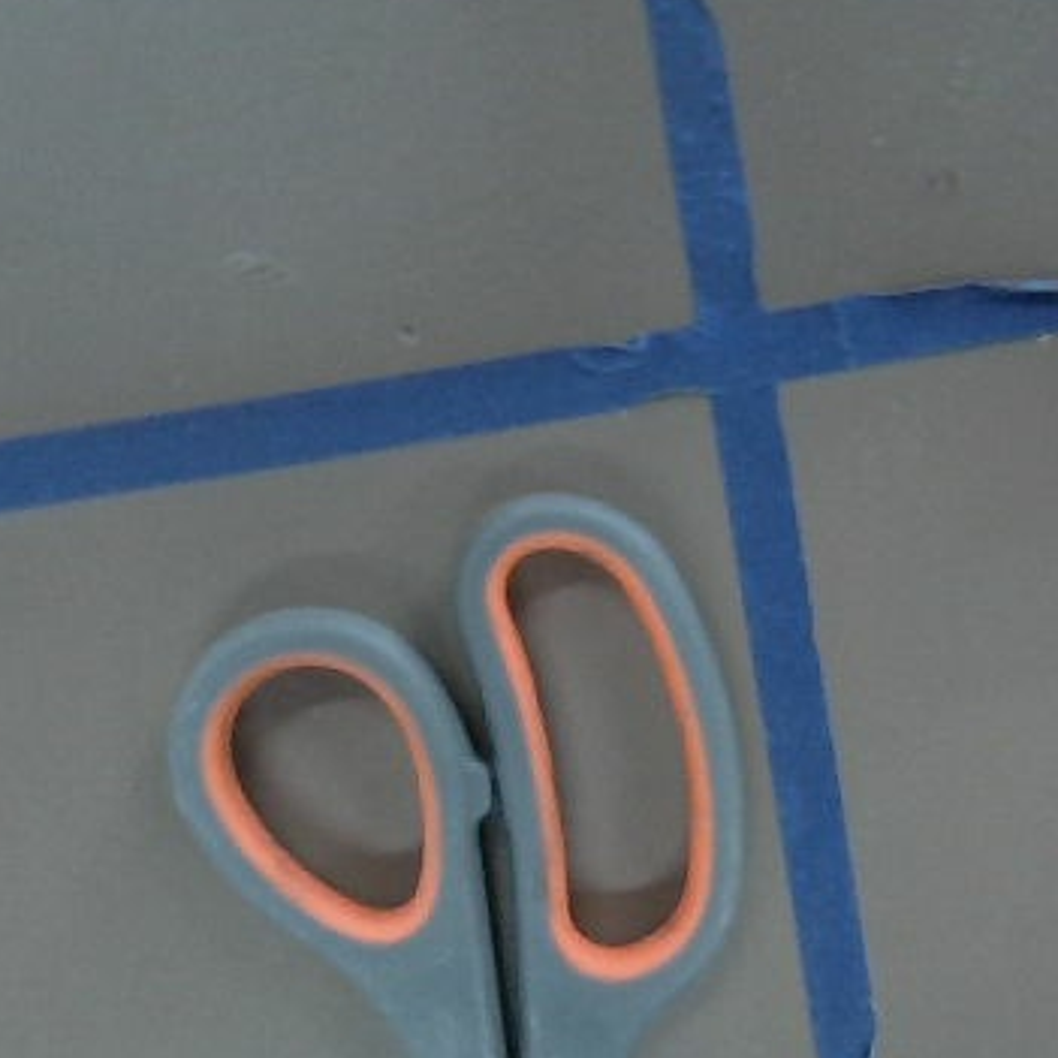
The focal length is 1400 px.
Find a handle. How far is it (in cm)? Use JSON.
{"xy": [589, 1002], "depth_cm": 20.7}
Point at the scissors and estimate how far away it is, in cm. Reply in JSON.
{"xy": [522, 1032], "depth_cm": 20.9}
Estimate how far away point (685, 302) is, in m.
0.198
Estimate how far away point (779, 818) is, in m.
0.208
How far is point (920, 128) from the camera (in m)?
0.197
